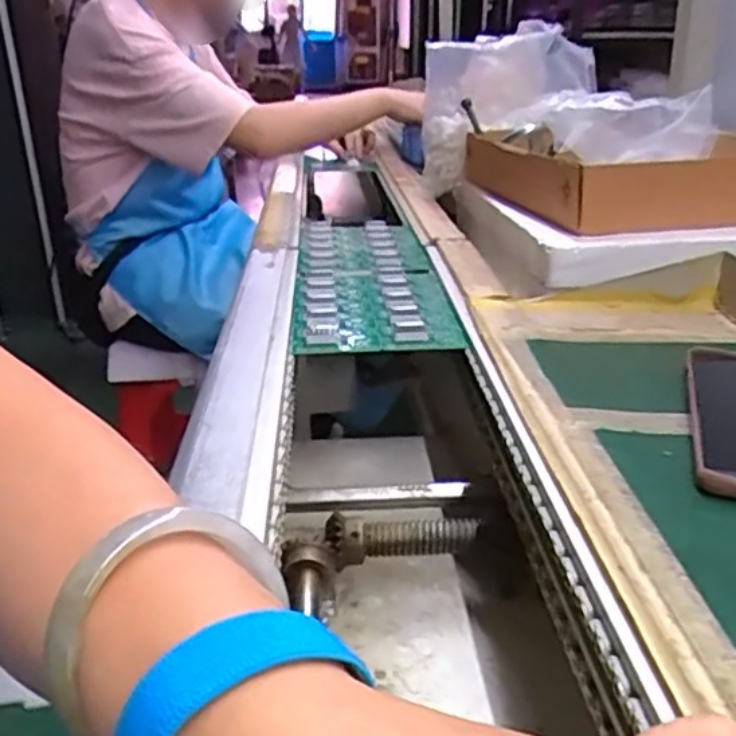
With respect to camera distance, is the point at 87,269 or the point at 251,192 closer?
the point at 87,269

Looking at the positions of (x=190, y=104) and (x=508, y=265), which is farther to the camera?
(x=190, y=104)

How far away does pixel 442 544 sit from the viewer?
1.485 ft

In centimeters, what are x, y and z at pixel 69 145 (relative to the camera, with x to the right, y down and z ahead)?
(-52.3, -38.9, 135.1)

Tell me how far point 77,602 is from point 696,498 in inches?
10.51

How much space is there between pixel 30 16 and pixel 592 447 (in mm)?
2243

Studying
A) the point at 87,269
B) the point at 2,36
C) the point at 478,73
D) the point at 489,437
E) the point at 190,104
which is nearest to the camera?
the point at 489,437

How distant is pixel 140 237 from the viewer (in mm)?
1385

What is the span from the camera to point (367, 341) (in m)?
0.554

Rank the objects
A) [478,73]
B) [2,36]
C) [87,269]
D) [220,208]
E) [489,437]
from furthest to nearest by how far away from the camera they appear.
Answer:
[2,36] → [220,208] → [87,269] → [478,73] → [489,437]

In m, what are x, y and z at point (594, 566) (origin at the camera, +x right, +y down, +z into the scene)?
(0.089, 0.078, 0.304)

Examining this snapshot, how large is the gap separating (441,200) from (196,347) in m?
0.517

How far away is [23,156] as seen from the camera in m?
2.072

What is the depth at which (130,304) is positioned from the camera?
137.1cm

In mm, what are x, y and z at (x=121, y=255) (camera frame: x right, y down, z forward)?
(-441, -201, 1381)

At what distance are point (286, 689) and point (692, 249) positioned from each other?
0.547 metres

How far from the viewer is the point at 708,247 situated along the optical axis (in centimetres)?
62.1

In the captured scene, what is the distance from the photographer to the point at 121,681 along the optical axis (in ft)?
0.594

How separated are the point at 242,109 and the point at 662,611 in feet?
3.537

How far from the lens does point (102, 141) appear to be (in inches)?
52.41

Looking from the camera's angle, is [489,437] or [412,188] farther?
[412,188]

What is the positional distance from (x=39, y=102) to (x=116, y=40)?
3.069 feet

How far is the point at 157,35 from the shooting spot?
1.234 meters
